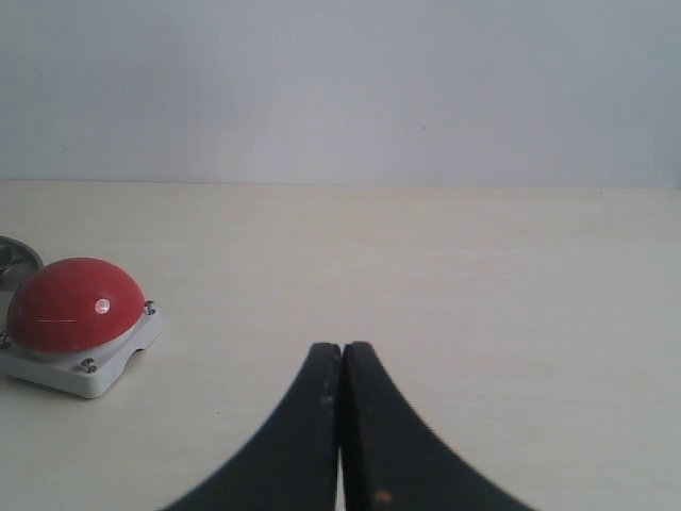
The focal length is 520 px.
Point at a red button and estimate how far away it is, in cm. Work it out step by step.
Position in the image: (79, 302)
Edge pixels: (76, 258), (76, 350)
Apparent size = 350 − 258 = 92 px
Physical size ≈ 6.6 cm
Distance from the camera = focal length × physical size / apparent size = 520 × 6.6 / 92 = 37.3 cm
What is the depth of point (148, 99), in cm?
63.2
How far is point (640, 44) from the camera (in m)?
0.605
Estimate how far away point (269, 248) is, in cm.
55.4
